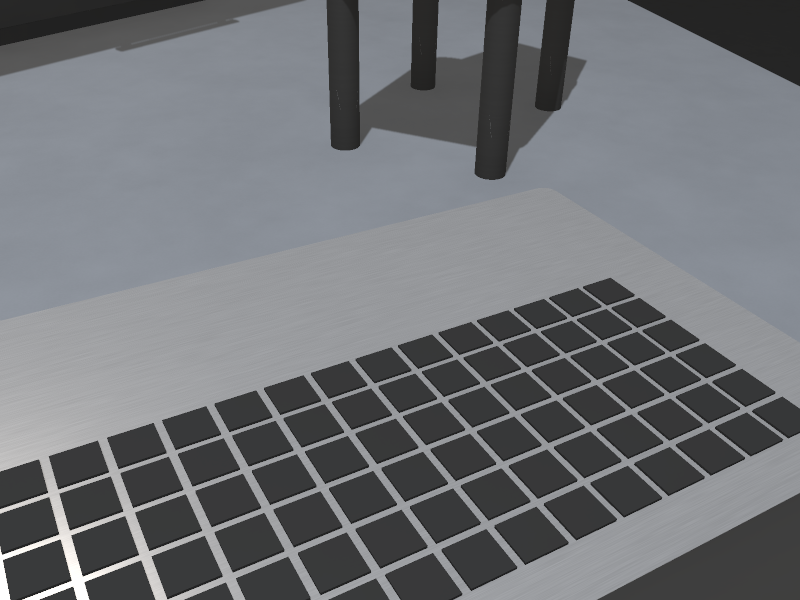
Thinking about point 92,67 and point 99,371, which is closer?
point 99,371

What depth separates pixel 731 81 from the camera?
653 mm

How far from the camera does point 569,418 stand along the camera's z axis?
29.3 centimetres

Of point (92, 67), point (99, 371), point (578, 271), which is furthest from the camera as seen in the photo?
point (92, 67)

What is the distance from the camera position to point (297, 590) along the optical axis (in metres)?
0.23

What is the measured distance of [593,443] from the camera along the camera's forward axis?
28.2 centimetres

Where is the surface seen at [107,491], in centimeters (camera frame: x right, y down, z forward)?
(-9.3, 6.1, 26.0)

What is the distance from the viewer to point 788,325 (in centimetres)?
36.8

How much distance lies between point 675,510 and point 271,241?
245 millimetres

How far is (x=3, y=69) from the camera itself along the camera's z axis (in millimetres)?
647

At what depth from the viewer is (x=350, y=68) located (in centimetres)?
49.6

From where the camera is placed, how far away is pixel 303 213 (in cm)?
45.0

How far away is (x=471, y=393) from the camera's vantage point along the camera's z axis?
30.4 centimetres

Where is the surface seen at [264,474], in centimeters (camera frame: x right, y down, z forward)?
(-4.4, 5.7, 26.7)

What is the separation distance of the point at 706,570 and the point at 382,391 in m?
0.16

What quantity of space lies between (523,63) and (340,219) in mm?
314

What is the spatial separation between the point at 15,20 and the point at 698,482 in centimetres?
66.4

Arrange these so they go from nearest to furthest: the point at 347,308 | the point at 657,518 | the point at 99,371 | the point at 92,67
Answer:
the point at 657,518 → the point at 99,371 → the point at 347,308 → the point at 92,67

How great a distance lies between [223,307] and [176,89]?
32.3 cm

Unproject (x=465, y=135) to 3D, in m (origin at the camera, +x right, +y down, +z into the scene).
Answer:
(0.044, -0.110, 0.549)

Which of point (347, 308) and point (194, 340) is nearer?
point (194, 340)

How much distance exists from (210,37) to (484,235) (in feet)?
1.43
